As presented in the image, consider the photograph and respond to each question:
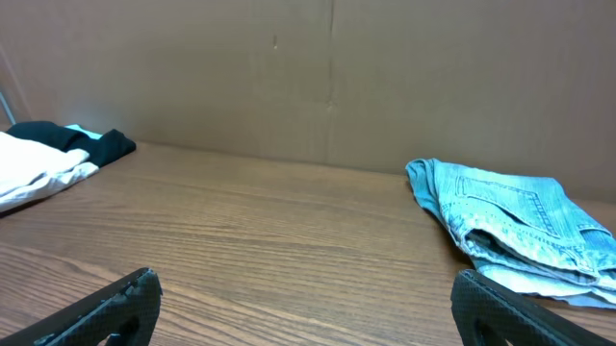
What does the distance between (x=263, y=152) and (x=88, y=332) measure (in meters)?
0.616

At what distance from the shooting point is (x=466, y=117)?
0.539 meters

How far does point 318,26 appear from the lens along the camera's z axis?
0.525 metres

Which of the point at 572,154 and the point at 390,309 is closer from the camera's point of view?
the point at 390,309

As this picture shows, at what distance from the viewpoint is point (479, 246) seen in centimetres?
36.1

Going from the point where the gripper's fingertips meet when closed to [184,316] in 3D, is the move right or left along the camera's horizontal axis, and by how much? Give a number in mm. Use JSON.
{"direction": "left", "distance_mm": 119}

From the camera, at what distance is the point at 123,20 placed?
61.5 centimetres

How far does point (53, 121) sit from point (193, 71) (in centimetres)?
47.5

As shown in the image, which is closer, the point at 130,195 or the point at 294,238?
the point at 294,238

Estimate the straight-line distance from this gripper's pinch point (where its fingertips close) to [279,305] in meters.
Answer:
0.251

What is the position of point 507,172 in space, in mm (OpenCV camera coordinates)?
(370, 2, 567)

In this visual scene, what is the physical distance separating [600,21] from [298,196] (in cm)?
50.2

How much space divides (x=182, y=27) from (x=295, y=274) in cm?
50.4

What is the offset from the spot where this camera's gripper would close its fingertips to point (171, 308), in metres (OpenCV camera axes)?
(-0.135, 0.104, 0.220)

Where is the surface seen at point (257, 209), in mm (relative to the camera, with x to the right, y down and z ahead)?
(-75, 59, 491)

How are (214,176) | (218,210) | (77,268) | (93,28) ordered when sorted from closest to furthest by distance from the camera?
(77,268) < (218,210) < (214,176) < (93,28)

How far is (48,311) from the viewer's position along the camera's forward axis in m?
0.306

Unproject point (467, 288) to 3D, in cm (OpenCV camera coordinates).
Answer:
(4.6, 3.3, 8.7)

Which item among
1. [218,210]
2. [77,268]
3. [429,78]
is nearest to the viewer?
[77,268]

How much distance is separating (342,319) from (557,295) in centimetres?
23.6

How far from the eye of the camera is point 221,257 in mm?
387

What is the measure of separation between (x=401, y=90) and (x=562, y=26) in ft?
0.771

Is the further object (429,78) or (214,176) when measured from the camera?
(214,176)

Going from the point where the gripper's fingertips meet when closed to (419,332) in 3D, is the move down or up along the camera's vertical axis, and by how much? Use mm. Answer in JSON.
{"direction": "down", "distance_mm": 119}

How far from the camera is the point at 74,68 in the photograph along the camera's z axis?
2.313ft

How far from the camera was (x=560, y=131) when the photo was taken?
20.20 inches

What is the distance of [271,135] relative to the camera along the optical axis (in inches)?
25.62
